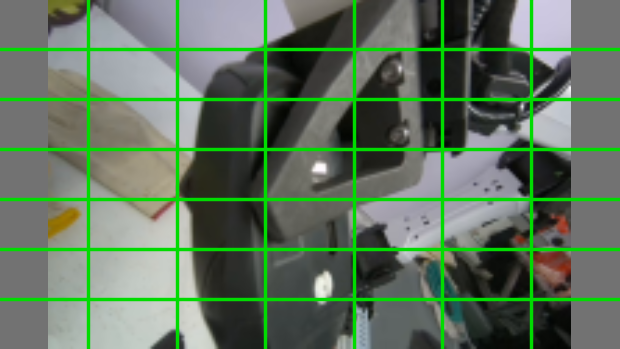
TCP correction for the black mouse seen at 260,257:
1.0 centimetres to the left, 5.1 centimetres up.
